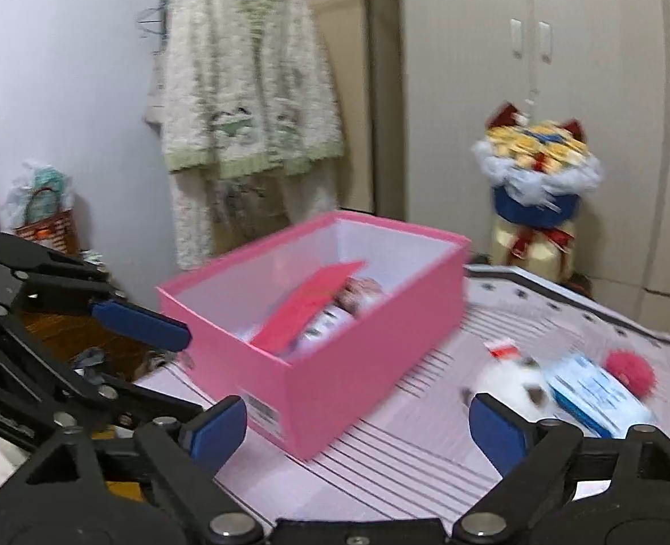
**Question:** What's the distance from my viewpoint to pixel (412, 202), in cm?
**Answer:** 122 cm.

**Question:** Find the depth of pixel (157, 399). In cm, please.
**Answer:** 16 cm.

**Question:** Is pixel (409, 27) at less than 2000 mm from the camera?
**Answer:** Yes.

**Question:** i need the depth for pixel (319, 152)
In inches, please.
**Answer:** 50 in.

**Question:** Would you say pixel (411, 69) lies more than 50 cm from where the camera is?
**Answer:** Yes.

